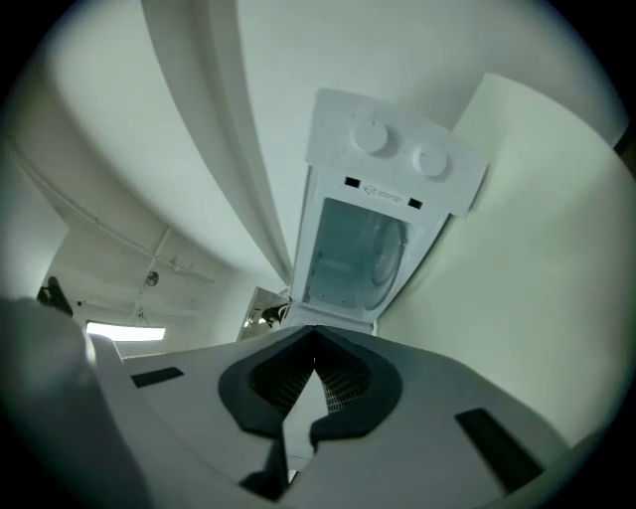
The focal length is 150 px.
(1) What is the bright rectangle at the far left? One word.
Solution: Light
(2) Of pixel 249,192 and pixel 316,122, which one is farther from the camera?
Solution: pixel 249,192
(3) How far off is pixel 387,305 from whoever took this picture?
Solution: 336 mm
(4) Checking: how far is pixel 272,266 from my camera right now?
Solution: 1709 mm
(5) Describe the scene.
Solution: A wide-angle view shows a white appliance with two round knobs and a window, between pale surfaces. Gripper jaws with dark tips are at the bottom, and a bright ceiling light shows at the left.
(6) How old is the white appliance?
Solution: I can't tell the appliance's age from the photo.
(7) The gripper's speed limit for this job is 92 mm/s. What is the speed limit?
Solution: The gripper's speed limit is 92 mm/s.
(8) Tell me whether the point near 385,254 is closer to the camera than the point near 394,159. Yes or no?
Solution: no
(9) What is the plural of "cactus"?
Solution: Cacti or cactuses
